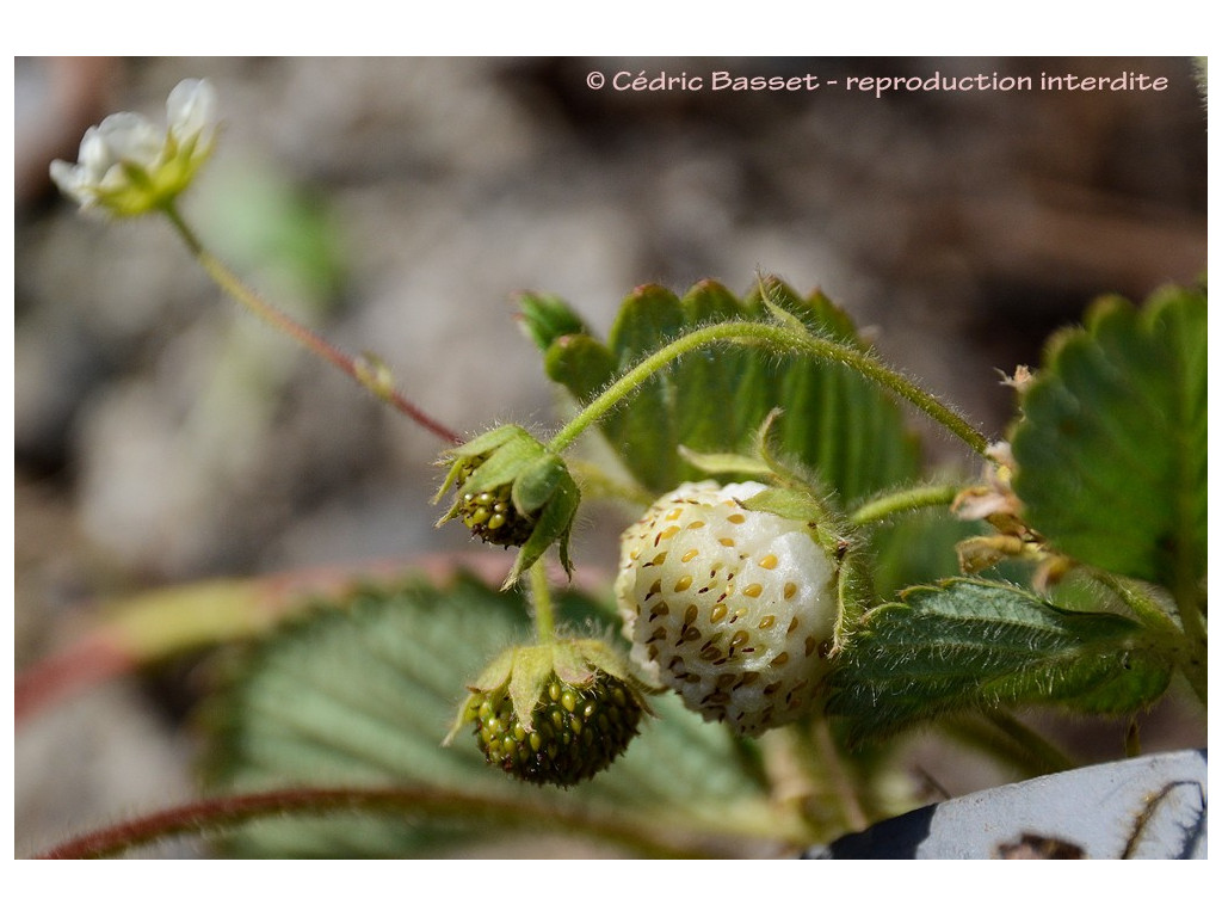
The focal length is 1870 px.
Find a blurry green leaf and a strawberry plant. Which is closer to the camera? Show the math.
Blurry green leaf: at (405, 714), depth ≈ 15.0 cm
Strawberry plant: at (710, 578), depth ≈ 9.6 cm
Compare the depths: 9.6 < 15.0
Closer to the camera: strawberry plant
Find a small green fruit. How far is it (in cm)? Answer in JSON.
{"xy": [554, 711], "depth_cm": 9.9}
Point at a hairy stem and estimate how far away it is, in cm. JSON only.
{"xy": [369, 802], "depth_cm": 11.9}
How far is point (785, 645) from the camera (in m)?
0.096
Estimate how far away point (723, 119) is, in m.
0.198
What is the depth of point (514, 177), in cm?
20.7
